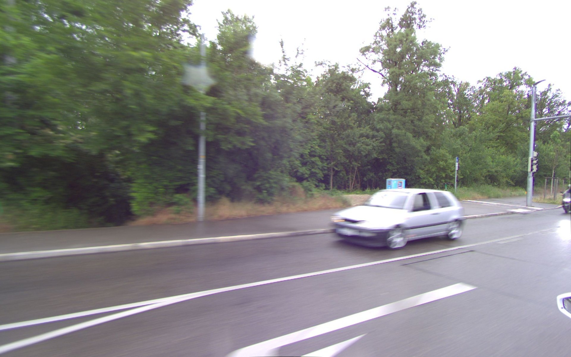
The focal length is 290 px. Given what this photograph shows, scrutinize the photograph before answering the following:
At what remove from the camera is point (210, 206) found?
35.1ft

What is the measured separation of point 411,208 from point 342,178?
60.5ft

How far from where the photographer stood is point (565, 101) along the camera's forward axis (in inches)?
2053

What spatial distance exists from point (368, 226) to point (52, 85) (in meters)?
8.43

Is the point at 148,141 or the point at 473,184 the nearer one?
the point at 148,141

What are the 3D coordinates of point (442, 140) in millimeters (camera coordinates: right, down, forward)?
(14243, -3556, 26905)

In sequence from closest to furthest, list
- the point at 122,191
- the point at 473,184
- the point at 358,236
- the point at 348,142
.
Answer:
the point at 358,236 → the point at 122,191 → the point at 348,142 → the point at 473,184

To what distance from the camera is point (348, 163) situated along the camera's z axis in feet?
84.6

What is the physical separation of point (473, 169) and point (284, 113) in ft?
73.6

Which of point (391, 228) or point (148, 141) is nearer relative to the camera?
point (391, 228)

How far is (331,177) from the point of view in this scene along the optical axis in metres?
25.7

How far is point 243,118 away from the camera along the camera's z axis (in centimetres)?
1018

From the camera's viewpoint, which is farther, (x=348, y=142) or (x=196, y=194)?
(x=348, y=142)

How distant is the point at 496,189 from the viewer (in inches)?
1079

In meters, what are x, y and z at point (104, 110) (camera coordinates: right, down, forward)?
(-5.29, -1.95, 8.48)

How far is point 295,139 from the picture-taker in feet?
40.1

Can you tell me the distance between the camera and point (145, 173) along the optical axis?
9.64 m

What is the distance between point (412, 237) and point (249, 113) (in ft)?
20.7

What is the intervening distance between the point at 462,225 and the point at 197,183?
335 inches

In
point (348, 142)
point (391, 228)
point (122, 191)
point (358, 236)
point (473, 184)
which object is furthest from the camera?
point (473, 184)

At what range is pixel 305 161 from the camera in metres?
23.2

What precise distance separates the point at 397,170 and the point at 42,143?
26060 mm

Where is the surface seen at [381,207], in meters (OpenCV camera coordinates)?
(2.41, 0.67, 7.55)
